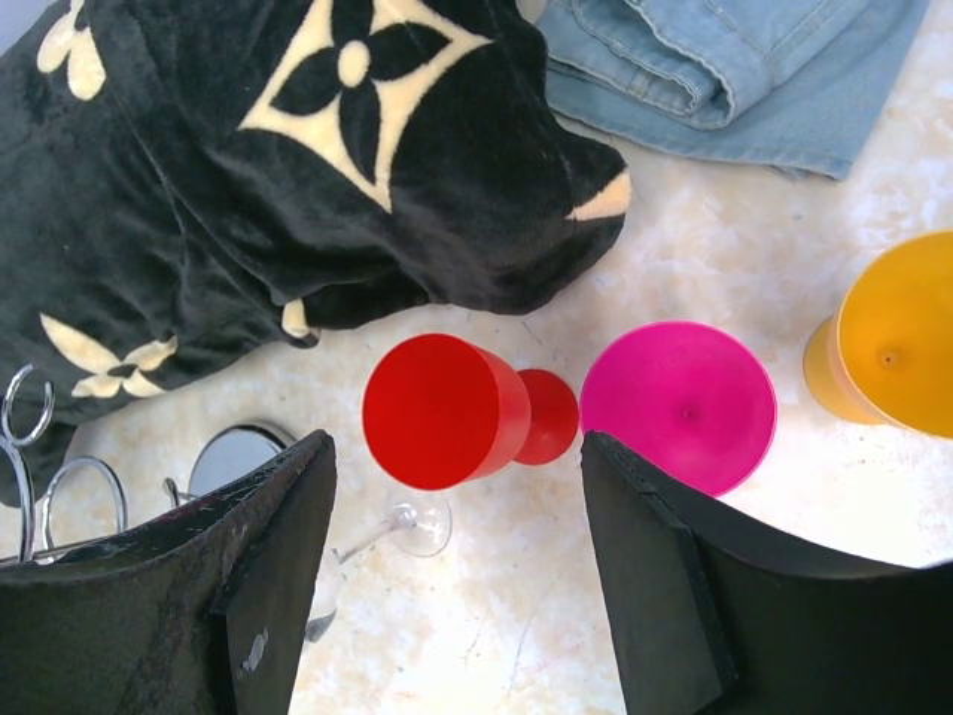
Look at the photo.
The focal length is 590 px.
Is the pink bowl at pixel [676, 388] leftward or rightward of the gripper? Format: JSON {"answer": "right"}
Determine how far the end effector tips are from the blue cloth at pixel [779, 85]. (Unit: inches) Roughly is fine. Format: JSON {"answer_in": 15}
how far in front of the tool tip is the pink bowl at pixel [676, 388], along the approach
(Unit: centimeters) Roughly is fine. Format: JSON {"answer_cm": 8}
